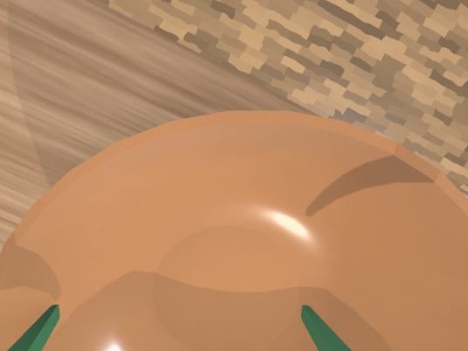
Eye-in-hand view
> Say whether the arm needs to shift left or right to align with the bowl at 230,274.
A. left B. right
B
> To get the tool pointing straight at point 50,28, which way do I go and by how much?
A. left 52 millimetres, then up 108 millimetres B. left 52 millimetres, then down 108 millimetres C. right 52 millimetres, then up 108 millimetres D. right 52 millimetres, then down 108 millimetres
A
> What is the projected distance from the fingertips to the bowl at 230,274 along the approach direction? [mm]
30 millimetres.
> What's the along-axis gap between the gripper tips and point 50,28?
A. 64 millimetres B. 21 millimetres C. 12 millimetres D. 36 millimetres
D
